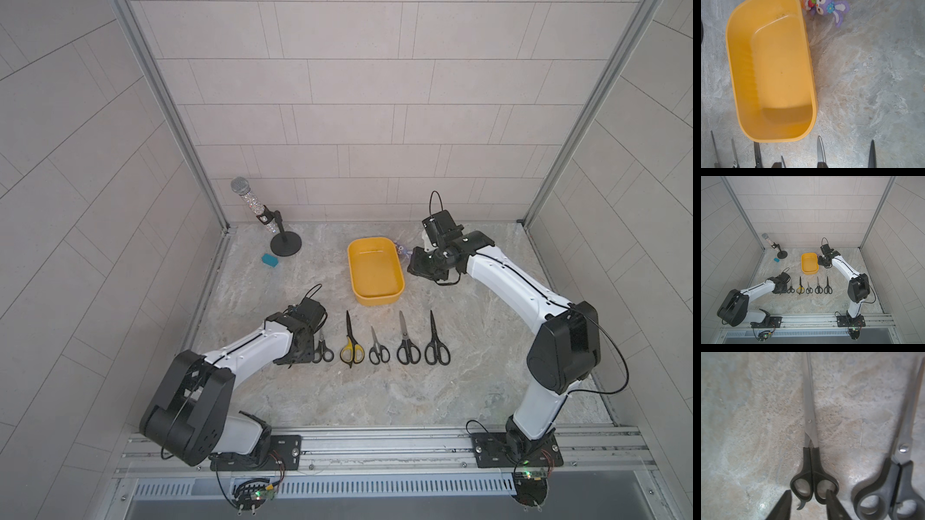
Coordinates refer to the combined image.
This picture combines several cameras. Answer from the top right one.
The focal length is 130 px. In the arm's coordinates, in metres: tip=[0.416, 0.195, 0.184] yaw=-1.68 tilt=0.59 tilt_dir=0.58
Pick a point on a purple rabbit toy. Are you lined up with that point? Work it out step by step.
Purple rabbit toy: at (823, 3)
Going straight down, the gripper lands at: (833, 121)
Gap right in the picture ~ -0.013 m
Gap up in the picture ~ 0.197 m
Picture right, in the arm's axes = (cos(yaw), sin(yaw)) = (cos(-1.68), sin(-1.68)) = (-0.109, -0.994)
Picture up, in the arm's axes = (-sin(yaw), cos(yaw)) = (0.994, -0.109)
Move = gap right * picture right + gap up * picture up = -0.013 * (-0.109, -0.994) + 0.197 * (0.994, -0.109) = (0.197, -0.009) m
New position = tip + move = (0.416, 0.195) + (0.197, -0.009) = (0.613, 0.186) m
Length of the move = sqrt(0.197**2 + (-0.009)**2) = 0.197 m
Lined up (within 0.02 m)? 0.197 >= 0.02, so no
